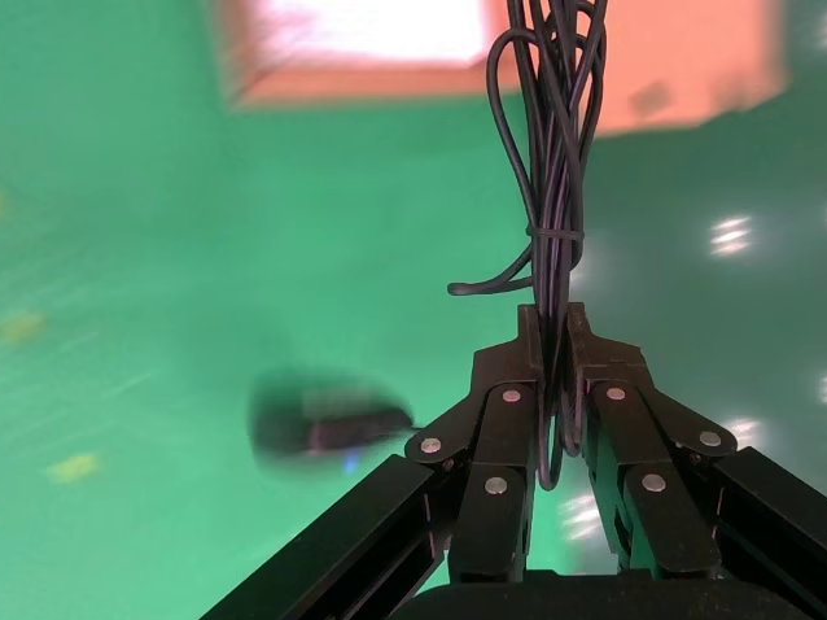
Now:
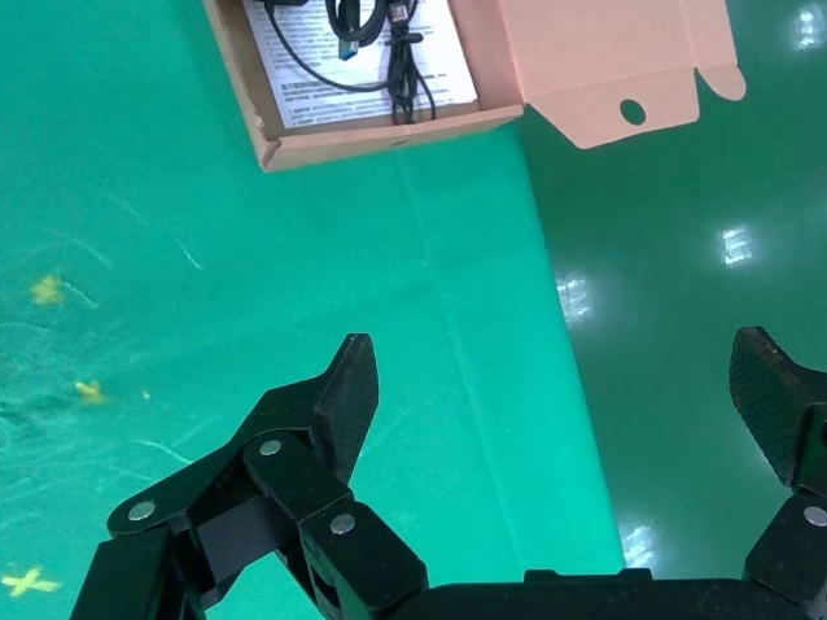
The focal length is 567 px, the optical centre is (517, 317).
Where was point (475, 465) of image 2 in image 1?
hidden
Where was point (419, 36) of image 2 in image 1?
out of view
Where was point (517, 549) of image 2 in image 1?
hidden
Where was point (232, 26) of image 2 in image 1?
out of view
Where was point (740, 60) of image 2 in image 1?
[770, 43]
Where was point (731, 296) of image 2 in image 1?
[720, 291]
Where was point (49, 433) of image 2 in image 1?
out of view
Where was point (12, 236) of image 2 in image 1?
out of view
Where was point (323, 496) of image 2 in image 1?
on the gripper
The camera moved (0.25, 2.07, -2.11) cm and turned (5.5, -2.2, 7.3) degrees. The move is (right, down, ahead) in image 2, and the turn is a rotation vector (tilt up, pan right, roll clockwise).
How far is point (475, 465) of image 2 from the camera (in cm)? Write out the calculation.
Same point in image 1: hidden, so can't triangulate
Estimated depth ≈ 43.0 cm
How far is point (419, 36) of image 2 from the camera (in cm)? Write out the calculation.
Same point in image 1: out of view, so can't triangulate
Estimated depth ≈ 39.6 cm
